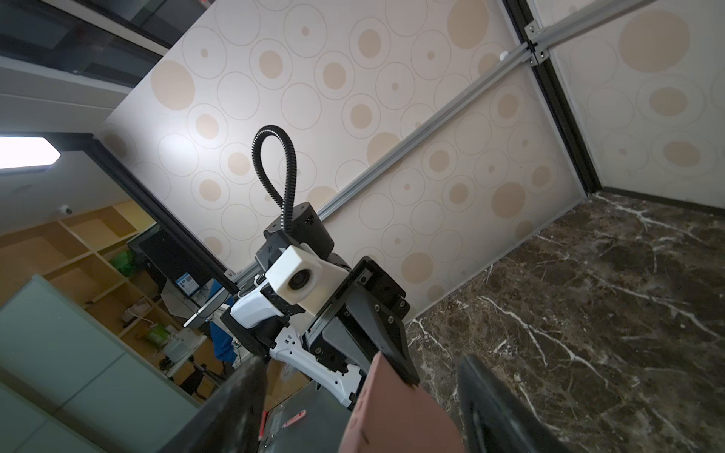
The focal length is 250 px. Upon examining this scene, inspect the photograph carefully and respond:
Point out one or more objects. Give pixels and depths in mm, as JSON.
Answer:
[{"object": "case", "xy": [395, 415], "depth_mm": 121}]

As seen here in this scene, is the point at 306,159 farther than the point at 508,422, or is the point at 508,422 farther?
the point at 306,159

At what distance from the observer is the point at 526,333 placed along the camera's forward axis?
540mm

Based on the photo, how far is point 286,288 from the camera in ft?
0.630

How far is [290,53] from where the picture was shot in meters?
0.631

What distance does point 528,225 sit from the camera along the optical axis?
2.614 feet

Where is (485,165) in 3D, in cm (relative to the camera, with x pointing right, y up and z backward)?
(35.6, 16.0, -73.8)

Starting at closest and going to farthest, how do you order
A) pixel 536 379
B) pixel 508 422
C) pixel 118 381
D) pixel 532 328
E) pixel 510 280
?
pixel 508 422 < pixel 536 379 < pixel 532 328 < pixel 510 280 < pixel 118 381

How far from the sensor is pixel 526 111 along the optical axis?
2.313 feet

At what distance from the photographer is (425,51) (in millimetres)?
649

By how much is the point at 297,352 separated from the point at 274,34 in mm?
690

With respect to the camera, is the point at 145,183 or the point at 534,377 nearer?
the point at 534,377

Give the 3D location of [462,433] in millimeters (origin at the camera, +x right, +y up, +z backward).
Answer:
(188, -368, -476)

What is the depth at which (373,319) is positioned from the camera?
0.683 ft

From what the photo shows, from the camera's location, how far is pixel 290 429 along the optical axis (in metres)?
0.767

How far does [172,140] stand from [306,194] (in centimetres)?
36.7

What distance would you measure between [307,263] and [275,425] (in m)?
0.899

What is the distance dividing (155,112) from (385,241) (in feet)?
2.269
